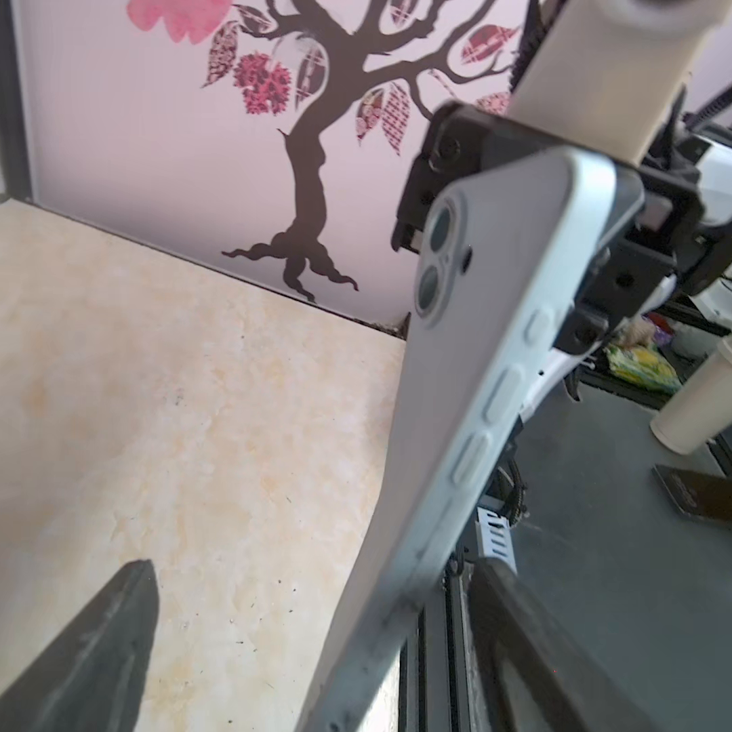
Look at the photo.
Q1. Left of the end effector or right of it, where's the phone at 472,385? Answer in JSON.
A1. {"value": "right"}

Q2. What vertical correction in the tool frame aligns the tool tip with the phone at 472,385? Use centimeters. Roughly is fine. Answer in JSON. Use signs: + is down.
A2. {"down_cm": -4}

Q3. how far away is the phone at 472,385 from the camera in this shot
Use centimeters. Roughly is fine. Answer in JSON.
A3. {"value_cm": 9}

